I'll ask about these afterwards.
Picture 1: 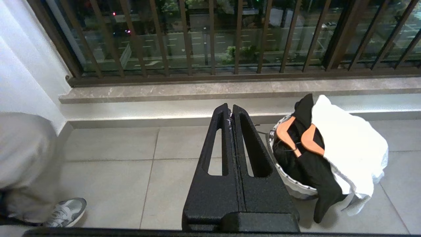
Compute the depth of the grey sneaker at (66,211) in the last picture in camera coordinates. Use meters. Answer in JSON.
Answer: {"estimate_m": 0.826}
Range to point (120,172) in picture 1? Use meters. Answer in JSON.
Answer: {"estimate_m": 1.168}
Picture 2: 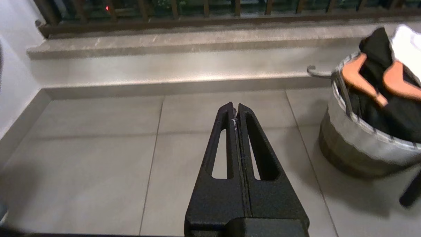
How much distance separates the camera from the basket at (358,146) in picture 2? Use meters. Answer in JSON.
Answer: {"estimate_m": 0.601}
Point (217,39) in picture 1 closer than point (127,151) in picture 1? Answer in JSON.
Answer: {"estimate": true}
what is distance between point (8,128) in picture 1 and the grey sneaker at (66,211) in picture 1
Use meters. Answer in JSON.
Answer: {"estimate_m": 0.447}
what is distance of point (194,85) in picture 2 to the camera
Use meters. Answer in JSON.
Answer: {"estimate_m": 1.070}
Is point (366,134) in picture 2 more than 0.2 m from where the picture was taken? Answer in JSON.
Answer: {"estimate": true}
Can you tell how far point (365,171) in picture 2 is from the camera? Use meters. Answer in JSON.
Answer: {"estimate_m": 0.682}
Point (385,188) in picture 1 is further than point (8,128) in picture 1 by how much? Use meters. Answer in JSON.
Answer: {"estimate_m": 0.526}
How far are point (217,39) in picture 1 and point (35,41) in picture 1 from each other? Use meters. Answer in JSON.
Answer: {"estimate_m": 0.857}
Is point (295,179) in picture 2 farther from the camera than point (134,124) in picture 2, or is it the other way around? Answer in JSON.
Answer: {"estimate": "point (134,124) in picture 2"}
